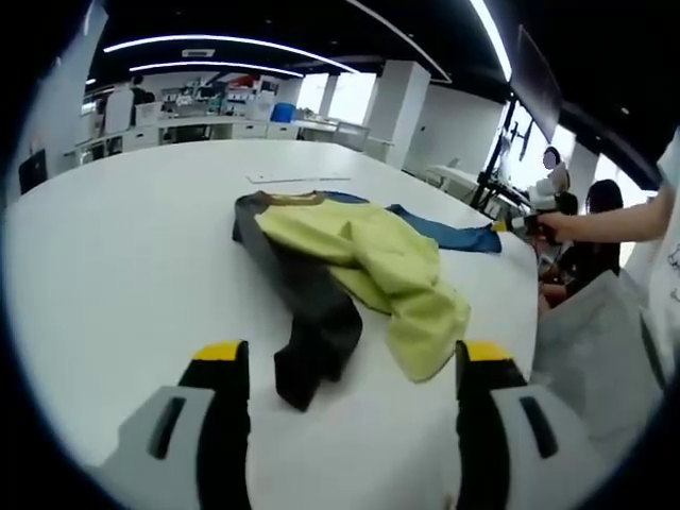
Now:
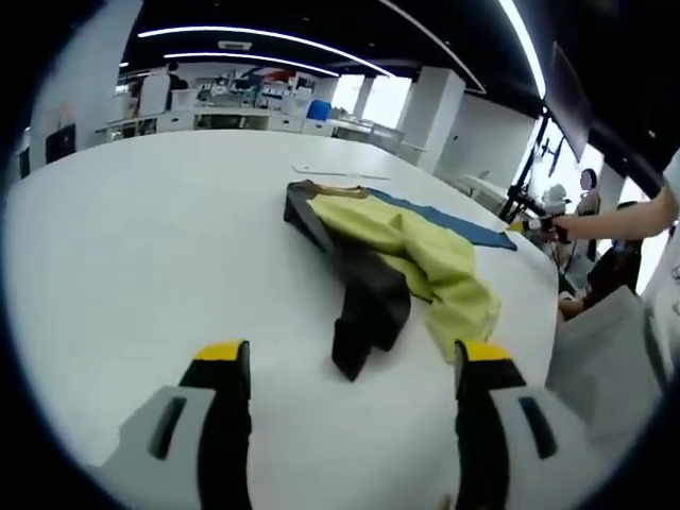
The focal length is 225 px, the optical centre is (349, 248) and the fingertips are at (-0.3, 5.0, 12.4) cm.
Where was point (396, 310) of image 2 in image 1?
[340, 337]
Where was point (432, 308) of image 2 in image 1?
[390, 323]
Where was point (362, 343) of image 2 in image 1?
[306, 375]
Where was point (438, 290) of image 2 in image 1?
[396, 303]
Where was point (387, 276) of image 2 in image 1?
[332, 300]
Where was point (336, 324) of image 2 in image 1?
[275, 358]
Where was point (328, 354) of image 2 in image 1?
[274, 387]
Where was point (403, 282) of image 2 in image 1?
[349, 305]
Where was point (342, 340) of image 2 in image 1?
[285, 374]
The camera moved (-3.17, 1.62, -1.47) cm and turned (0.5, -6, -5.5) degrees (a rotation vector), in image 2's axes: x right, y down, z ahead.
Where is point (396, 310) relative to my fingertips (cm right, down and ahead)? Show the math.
In image 1: (340, 337)
Lens distortion: too large to triangulate
Depth by eye ~ 16.1 cm
Right of the camera ~ 3.5 cm
Down from the camera ~ 4.7 cm
Offset = (right, down, depth) - fingertips = (3.5, 4.7, 16.1) - (-0.3, 5.0, 12.4) = (3.8, -0.3, 3.7) cm
If I closed now, would that point be between the fingertips? no
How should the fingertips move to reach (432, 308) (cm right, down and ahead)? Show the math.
In image 1: (390, 323)
Lens distortion: too large to triangulate
Depth by eye ~ 21.0 cm
Right of the camera ~ 8.4 cm
Down from the camera ~ 6.1 cm
Offset = (right, down, depth) - fingertips = (8.4, 6.1, 21.0) - (-0.3, 5.0, 12.4) = (8.7, 1.1, 8.6) cm
If I closed now, would that point be between the fingertips? no
